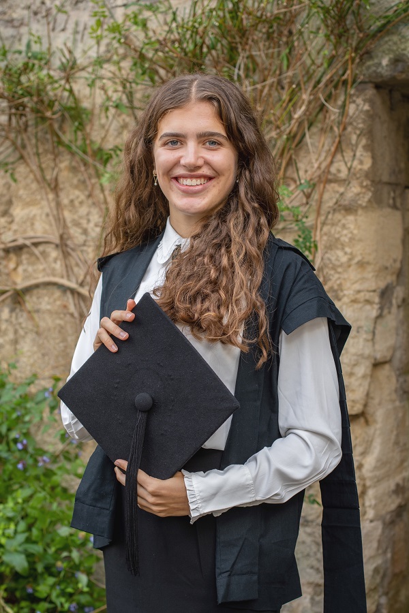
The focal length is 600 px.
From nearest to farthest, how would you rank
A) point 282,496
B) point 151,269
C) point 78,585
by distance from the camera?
point 282,496 < point 151,269 < point 78,585

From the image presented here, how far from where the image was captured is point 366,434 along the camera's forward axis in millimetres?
2262

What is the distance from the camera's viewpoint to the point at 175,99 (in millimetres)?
1399

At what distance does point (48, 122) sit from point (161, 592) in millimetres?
2075

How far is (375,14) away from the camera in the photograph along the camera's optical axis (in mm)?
2021

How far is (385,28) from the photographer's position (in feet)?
6.59

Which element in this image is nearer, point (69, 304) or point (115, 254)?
point (115, 254)

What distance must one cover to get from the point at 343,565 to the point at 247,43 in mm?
1799

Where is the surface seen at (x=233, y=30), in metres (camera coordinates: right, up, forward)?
(0.11, 1.02, 2.22)

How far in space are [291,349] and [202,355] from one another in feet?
0.65

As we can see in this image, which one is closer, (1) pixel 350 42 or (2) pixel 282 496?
(2) pixel 282 496

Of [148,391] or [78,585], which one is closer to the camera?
[148,391]

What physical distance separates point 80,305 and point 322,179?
1.24 metres

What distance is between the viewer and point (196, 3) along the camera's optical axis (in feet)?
7.50

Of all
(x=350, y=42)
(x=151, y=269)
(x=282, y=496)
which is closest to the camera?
(x=282, y=496)

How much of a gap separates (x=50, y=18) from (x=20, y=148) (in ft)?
1.96

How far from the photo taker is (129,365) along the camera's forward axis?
51.2 inches

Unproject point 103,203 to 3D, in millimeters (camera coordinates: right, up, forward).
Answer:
(-449, 458, 2678)

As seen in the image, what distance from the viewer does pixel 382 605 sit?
7.60 feet

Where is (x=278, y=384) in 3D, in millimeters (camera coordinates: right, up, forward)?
(163, -172, 1328)

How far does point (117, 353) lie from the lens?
131 cm

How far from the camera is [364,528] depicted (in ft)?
7.42

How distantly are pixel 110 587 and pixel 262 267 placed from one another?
85 centimetres
